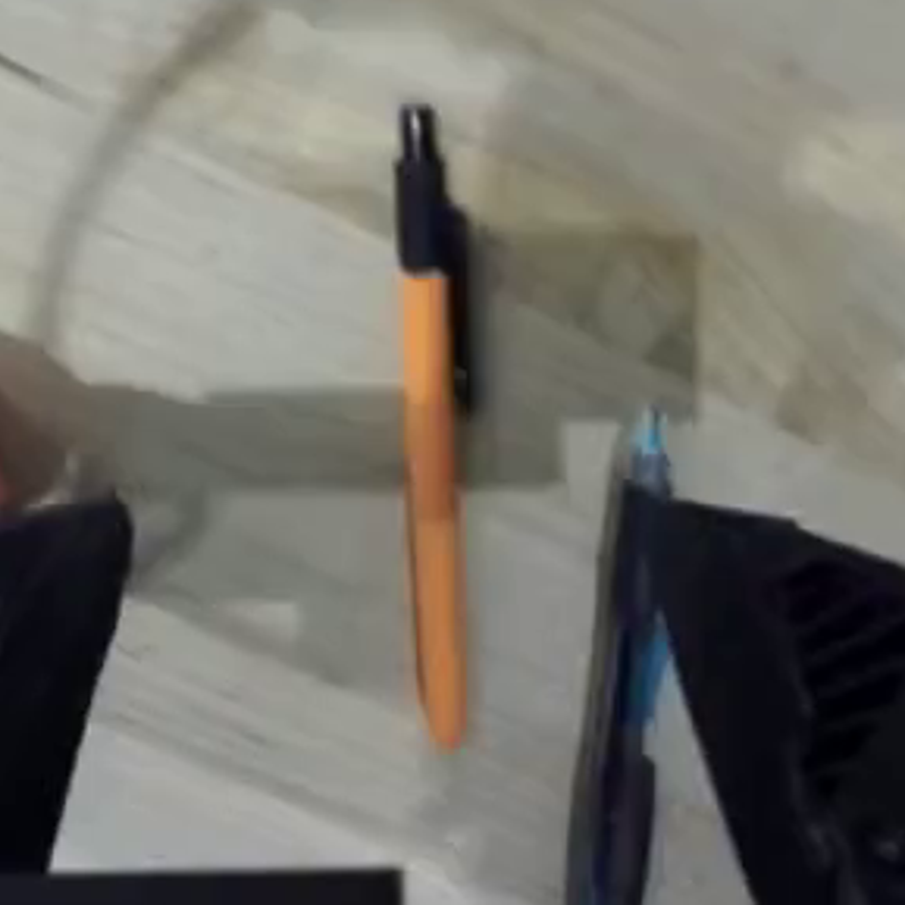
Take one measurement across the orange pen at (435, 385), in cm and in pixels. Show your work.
Real span ≈ 14.1 cm
Edge pixels: (426, 110), (448, 745)
Span in the image = √((448 − 426)² + (745 − 110)²) = 635 px
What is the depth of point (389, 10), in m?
0.23
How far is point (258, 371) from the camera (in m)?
0.25
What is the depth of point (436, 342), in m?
0.24
